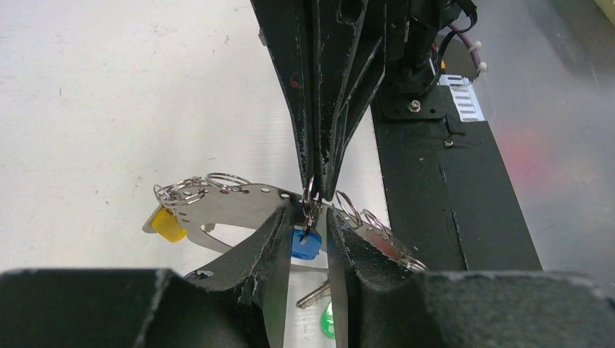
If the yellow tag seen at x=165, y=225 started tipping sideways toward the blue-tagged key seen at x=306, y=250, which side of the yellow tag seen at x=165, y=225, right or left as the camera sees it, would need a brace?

Right

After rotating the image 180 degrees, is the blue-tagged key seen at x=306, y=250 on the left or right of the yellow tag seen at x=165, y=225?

Left

